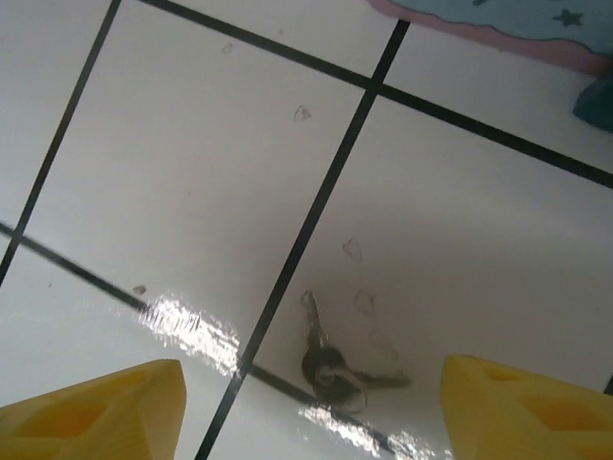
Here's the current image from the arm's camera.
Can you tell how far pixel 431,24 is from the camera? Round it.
12 cm
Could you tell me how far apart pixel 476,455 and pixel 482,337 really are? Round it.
5 cm
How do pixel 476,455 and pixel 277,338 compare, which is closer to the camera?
pixel 476,455
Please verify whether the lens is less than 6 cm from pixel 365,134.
no
